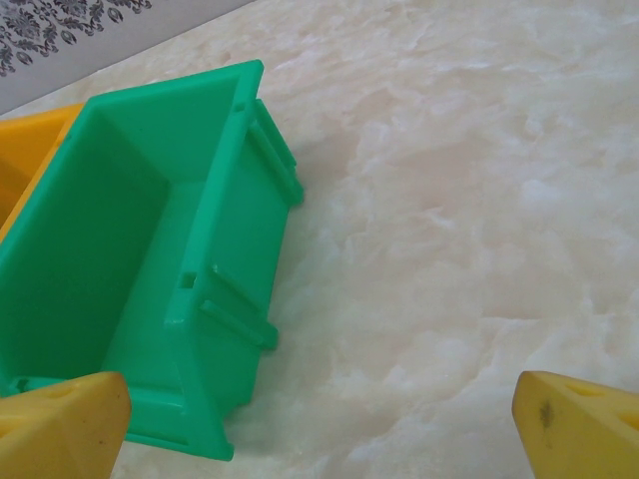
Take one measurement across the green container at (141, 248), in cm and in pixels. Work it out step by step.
True span ≈ 13.2 cm
Edges: (17, 220), (276, 266)
Span in the image = √((276 - 17)² + (266 - 220)²) = 263 px
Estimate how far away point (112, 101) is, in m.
0.23
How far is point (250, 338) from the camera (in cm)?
18.2
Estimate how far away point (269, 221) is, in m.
0.22
